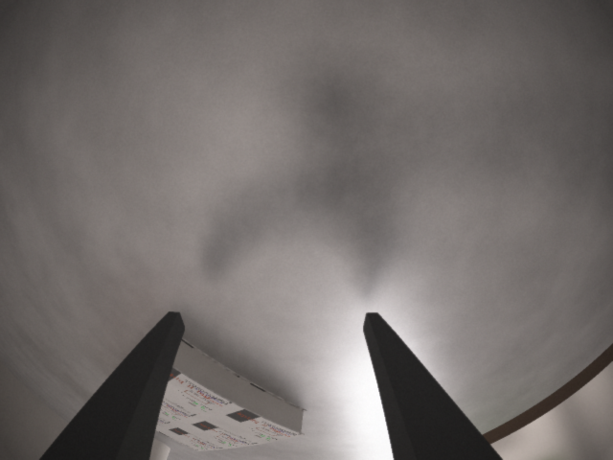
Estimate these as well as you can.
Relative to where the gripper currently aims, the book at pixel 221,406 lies 38 millimeters to the left and 77 millimeters down.
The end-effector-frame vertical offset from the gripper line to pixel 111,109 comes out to 89 millimeters up.
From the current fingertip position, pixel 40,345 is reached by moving 337 millimeters to the left, 150 millimeters down and 59 millimeters forward.
